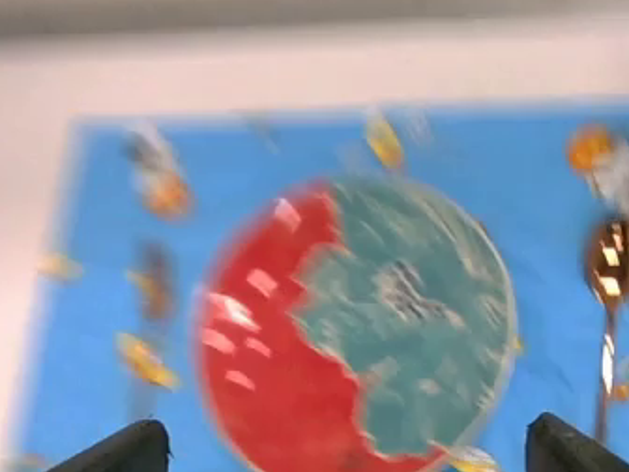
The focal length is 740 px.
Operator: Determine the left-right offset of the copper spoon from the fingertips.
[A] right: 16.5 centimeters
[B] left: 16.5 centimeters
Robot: A
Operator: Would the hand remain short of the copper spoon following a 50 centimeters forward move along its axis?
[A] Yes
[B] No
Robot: B
